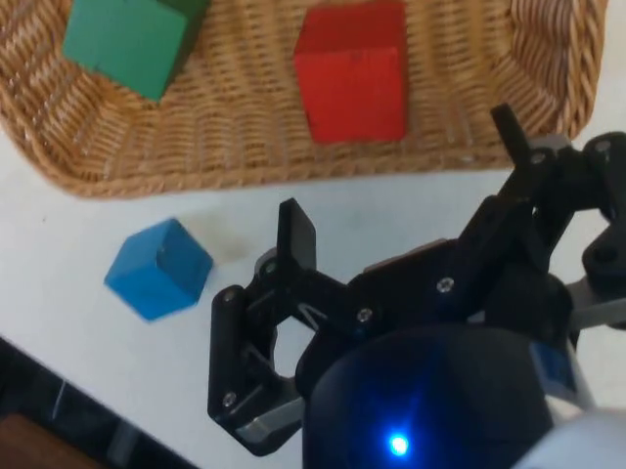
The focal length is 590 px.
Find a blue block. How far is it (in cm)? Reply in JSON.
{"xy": [157, 269], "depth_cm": 40.3}
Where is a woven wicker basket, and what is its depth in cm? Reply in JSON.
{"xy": [245, 161], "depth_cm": 32.4}
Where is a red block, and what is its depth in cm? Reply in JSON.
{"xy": [352, 70], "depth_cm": 27.3}
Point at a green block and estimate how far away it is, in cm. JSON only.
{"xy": [126, 40], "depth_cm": 27.5}
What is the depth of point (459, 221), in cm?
41.3
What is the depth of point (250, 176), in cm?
31.9
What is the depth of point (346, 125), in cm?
29.8
